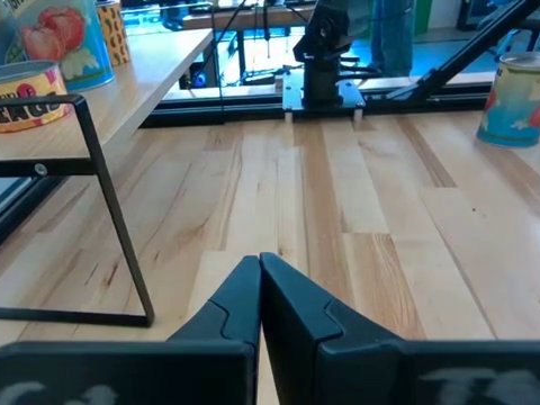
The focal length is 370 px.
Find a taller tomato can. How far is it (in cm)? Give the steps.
Location: (57, 23)
Opposite edges: (26, 50), (100, 30)
Span in pixels = sqrt((100 - 26)**2 + (50 - 30)**2) = 77 px
Physical span ~ 6.1 cm
Depth = focal length * physical span / span in pixels = 370 * 6.1 / 77 = 29.3 cm
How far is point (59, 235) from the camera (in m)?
0.39
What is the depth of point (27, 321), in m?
0.30
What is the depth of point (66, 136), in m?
0.23
